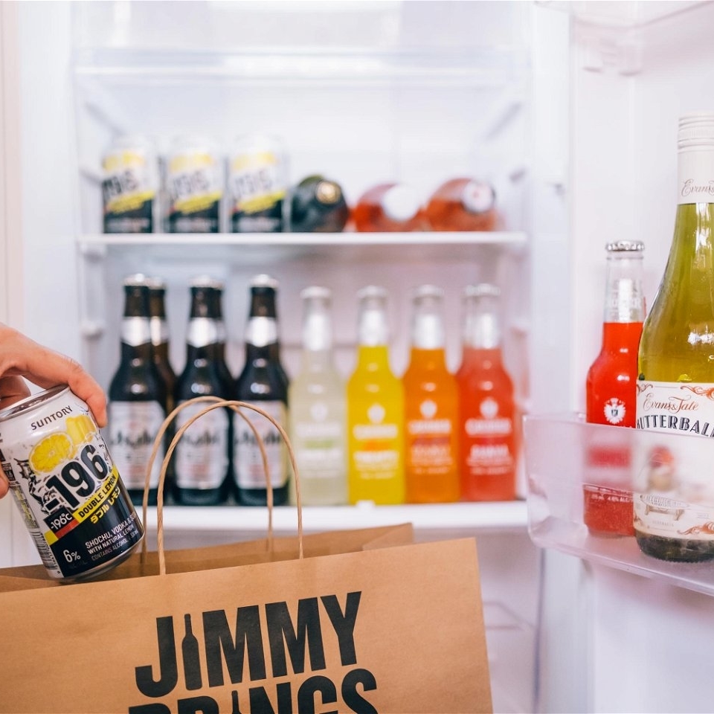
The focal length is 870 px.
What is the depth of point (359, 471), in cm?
82.1
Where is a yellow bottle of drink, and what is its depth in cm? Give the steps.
Location: (374, 410)
Endpoints: (372, 286), (378, 502)
Span in pixels = √((378 − 372)² + (502 − 286)²) = 216 px
True span ≈ 20.8 cm
Depth = focal length × true span / span in pixels = 870 × 20.8 / 216 = 83.8 cm
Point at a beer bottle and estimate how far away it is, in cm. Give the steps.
Location: (135, 396)
Endpoints: (135, 503), (137, 274)
Span in pixels = √((137 − 135)² + (503 − 274)²) = 229 px
True span ≈ 21.6 cm
Depth = focal length × true span / span in pixels = 870 × 21.6 / 229 = 82.1 cm
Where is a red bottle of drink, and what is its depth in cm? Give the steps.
Location: (615, 393)
Endpoints: (605, 532), (625, 241)
Span in pixels = √((625 − 605)² + (532 − 241)²) = 292 px
True span ≈ 21.7 cm
Depth = focal length × true span / span in pixels = 870 × 21.7 / 292 = 64.7 cm
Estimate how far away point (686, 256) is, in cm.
62.5
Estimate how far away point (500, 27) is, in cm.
82.5
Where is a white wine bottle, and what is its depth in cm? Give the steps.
Location: (698, 372)
Endpoints: (691, 559), (704, 112)
Span in pixels = √((704 − 691)² + (559 − 112)²) = 447 px
True span ≈ 30.0 cm
Depth = focal length × true span / span in pixels = 870 × 30.0 / 447 = 58.4 cm
